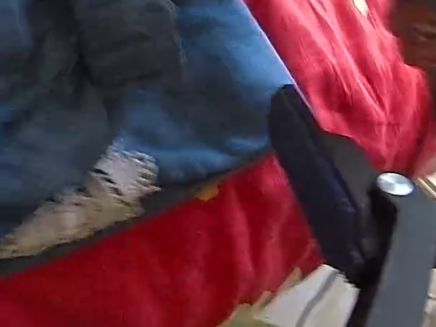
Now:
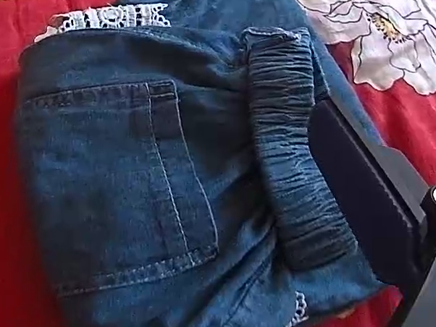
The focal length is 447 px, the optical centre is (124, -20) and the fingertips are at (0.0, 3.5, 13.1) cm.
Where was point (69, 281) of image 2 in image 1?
out of view
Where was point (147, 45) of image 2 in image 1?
out of view
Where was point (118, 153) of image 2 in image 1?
out of view
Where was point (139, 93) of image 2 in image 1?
out of view
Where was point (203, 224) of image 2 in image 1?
[7, 35]
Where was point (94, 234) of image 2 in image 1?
out of view
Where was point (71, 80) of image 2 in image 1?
out of view
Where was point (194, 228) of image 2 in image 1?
out of view
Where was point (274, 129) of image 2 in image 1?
out of view
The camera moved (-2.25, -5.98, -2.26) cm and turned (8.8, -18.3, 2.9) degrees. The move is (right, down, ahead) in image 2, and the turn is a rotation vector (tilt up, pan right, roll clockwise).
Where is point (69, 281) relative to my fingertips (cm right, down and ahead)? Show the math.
In image 1: out of view, so can't triangulate
Depth ~ 15.1 cm
Right of the camera ~ -2.3 cm
Down from the camera ~ 12.3 cm
From the fingertips = (right, down, depth) - fingertips = (-2.3, 12.3, 15.1) - (0.0, 3.5, 13.1) = (-2.3, 8.8, 2.0) cm
Is that point where the fingertips would close? no
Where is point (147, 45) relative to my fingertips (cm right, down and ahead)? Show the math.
In image 1: out of view, so can't triangulate
Depth ~ 22.9 cm
Right of the camera = (x - centre x) * depth / focal length = (147 - 124) * 22.9 / 447 = 1.2 cm
Down from the camera = (y - centre y) * depth / focal length = (45 - (-20)) * 22.9 / 447 = 3.3 cm
From the fingertips = (right, down, depth) - fingertips = (1.2, 3.3, 22.9) - (0.0, 3.5, 13.1) = (1.2, -0.2, 9.8) cm
Is that point where the fingertips would close? no
